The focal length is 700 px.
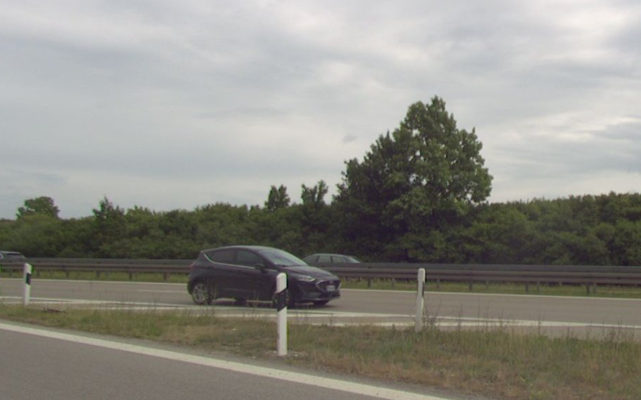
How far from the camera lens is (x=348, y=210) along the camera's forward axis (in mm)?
48027

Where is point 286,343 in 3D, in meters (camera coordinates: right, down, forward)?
(-0.43, 1.84, 9.23)

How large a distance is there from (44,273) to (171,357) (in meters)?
31.1

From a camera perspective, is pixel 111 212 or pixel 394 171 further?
pixel 111 212

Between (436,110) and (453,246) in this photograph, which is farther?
(436,110)

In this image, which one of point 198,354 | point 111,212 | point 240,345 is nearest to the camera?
point 198,354

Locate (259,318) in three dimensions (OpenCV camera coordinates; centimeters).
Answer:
(-122, 241, 1474)

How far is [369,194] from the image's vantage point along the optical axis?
2008 inches

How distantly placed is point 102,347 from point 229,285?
6.88 meters

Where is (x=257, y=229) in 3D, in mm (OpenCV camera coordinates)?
(-4645, 2231, 54204)

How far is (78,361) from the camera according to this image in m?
9.72

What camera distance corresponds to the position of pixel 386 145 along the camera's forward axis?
158 feet

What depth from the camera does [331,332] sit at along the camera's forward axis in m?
11.6

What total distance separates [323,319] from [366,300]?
19.1 feet

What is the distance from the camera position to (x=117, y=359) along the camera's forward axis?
9788 mm

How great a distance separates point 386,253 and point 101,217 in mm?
27232

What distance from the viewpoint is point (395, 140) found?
47531 millimetres

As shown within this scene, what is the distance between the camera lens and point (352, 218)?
47850 millimetres

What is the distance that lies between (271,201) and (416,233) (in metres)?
15.2

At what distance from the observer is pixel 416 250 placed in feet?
153

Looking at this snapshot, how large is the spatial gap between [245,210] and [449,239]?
1972 cm

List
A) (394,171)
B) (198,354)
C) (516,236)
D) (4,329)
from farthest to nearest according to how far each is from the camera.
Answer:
(394,171), (516,236), (4,329), (198,354)
